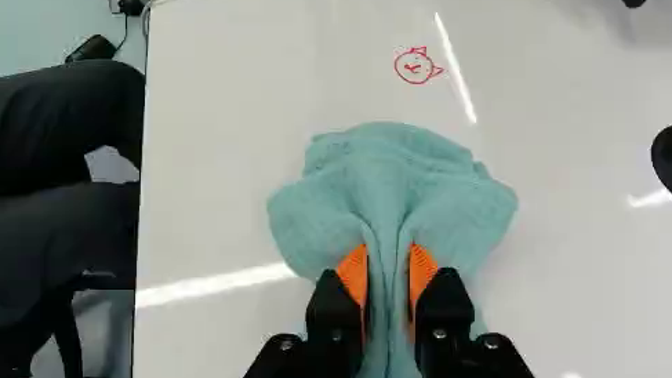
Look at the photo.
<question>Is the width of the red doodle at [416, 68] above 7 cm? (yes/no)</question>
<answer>No.</answer>
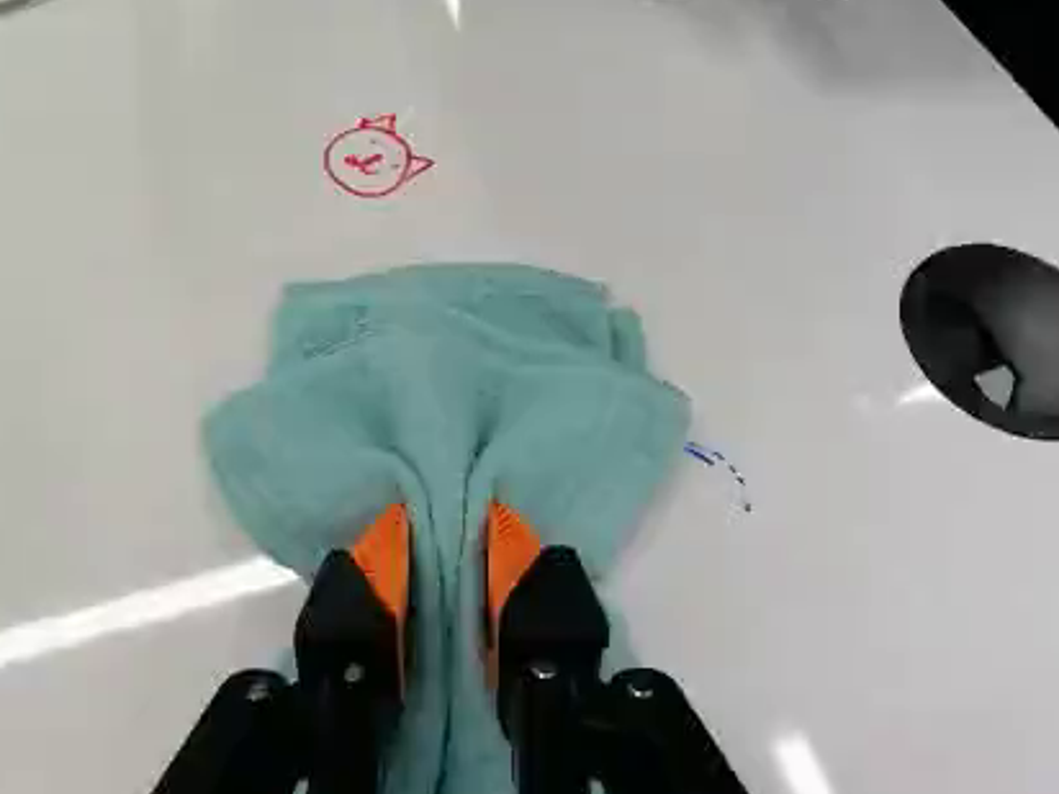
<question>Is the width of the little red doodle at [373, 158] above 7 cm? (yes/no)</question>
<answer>No.</answer>
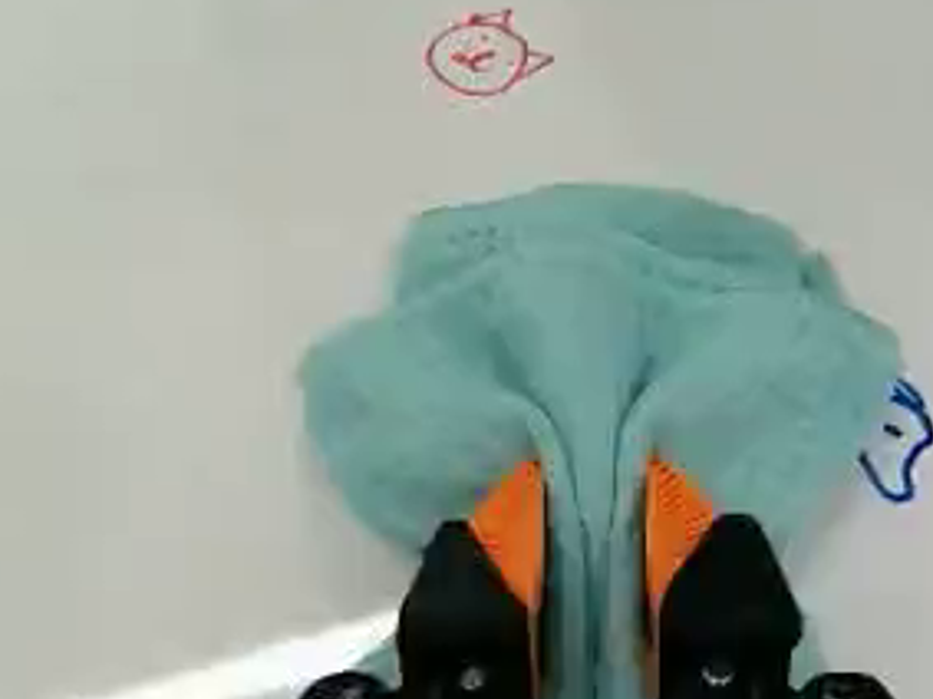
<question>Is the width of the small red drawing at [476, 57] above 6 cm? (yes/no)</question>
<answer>No.</answer>
